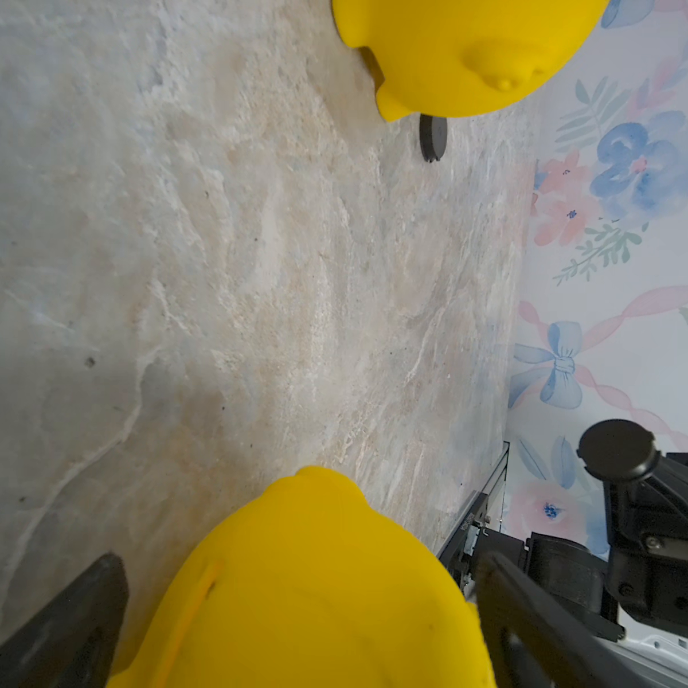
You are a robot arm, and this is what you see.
the piggy bank at (466,55) forward offset from fingertips along the approach axis (inches) = 4.6
the piggy bank at (466,55) lateral side relative to the gripper = right
